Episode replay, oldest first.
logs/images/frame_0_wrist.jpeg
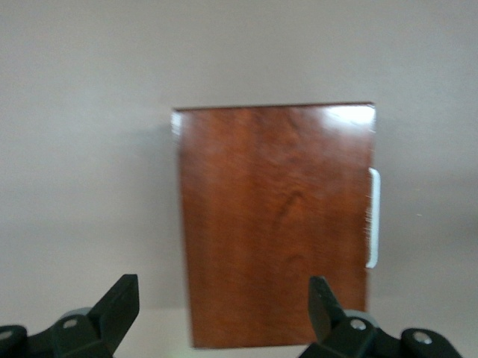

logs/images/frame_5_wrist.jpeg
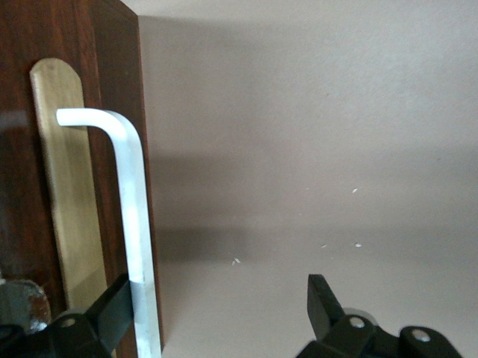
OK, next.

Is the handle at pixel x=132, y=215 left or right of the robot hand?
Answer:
left
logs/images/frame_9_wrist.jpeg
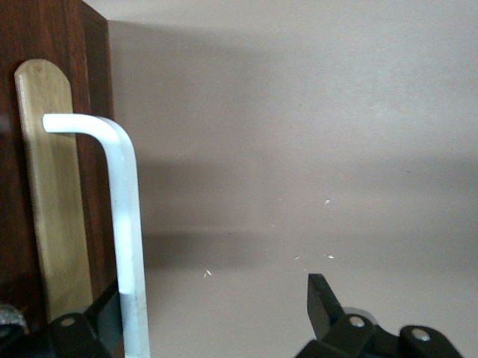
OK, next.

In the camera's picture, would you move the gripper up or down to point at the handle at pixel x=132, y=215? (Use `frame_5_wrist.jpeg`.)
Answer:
up
